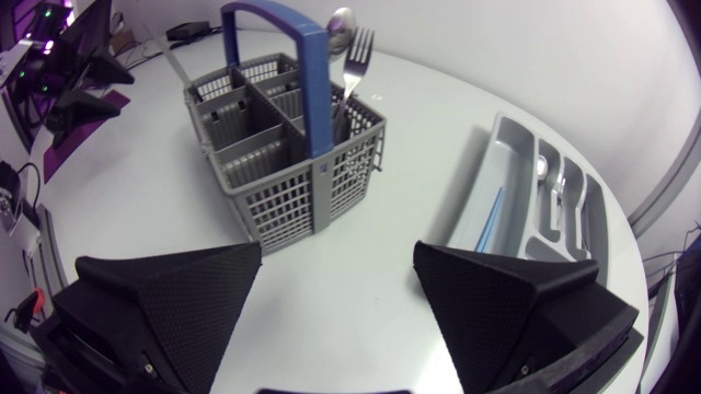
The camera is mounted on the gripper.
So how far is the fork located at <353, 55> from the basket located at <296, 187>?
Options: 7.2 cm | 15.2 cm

15.2 cm

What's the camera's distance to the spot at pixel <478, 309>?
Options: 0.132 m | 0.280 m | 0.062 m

0.062 m

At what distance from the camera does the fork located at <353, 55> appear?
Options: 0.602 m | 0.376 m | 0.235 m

0.235 m

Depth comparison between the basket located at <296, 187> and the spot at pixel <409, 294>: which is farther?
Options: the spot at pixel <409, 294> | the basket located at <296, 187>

the spot at pixel <409, 294>

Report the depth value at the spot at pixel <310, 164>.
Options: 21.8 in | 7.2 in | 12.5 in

7.2 in

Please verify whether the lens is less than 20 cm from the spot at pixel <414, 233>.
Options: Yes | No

No

